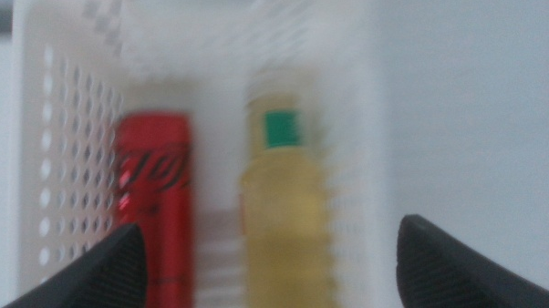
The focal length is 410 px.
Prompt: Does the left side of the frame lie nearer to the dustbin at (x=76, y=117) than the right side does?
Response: yes

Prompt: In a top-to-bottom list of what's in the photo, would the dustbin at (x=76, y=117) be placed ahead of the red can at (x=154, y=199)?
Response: yes

